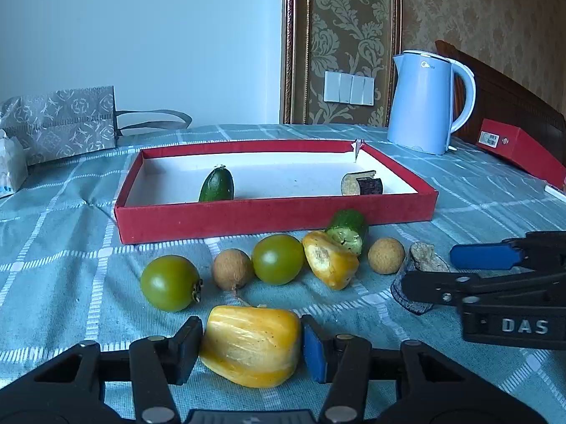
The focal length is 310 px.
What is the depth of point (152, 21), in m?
0.610
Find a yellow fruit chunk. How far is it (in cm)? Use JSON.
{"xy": [250, 346], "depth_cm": 13.1}
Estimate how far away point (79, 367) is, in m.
0.076
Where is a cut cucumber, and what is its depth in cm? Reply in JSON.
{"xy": [217, 186], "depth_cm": 27.7}
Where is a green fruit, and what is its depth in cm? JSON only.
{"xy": [171, 282], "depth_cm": 17.2}
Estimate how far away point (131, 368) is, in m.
0.079
